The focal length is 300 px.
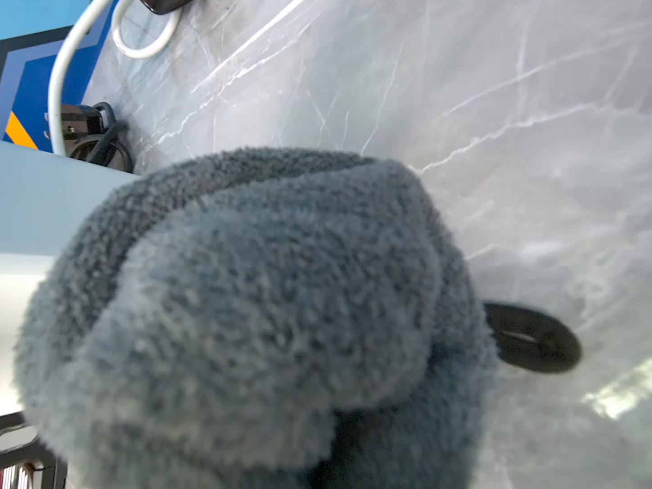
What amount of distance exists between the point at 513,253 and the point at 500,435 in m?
0.06

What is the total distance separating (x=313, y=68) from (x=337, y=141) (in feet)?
0.14

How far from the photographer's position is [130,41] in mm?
264

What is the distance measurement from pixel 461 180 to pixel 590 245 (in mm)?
40

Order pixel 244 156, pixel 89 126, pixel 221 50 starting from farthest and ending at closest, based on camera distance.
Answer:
pixel 89 126 > pixel 221 50 > pixel 244 156

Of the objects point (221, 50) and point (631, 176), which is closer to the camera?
point (631, 176)

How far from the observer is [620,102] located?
0.341 ft

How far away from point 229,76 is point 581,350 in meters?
0.21

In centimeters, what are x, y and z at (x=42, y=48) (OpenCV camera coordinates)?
(-31.9, -20.7, 29.0)

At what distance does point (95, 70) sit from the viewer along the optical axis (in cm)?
30.4

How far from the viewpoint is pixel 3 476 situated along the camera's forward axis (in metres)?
0.28

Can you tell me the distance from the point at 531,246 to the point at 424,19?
0.309 feet

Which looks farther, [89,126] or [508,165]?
[89,126]

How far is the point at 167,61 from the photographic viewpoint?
0.23 metres

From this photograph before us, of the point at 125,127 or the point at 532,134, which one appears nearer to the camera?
the point at 532,134

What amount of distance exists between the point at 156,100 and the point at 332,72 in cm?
16.7

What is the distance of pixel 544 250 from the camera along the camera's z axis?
0.11 m

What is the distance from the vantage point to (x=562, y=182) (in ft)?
0.35

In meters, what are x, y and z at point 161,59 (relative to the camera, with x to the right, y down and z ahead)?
(-0.138, -0.145, 0.232)

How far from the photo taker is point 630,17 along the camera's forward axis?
105 mm

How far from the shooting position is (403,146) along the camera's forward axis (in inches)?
5.20

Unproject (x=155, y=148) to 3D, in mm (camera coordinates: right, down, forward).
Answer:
(-138, -73, 225)

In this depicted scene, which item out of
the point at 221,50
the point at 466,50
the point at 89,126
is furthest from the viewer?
the point at 89,126
